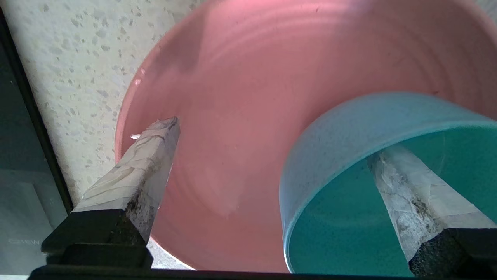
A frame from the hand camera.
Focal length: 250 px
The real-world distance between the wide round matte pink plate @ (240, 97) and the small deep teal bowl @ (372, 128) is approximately 7 centimeters.
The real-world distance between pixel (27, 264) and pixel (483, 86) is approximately 33 centimeters.
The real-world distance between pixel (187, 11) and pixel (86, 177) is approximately 13 centimeters.
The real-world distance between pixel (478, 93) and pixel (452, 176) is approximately 5 centimeters.
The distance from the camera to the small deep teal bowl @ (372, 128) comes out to 10 centimeters.
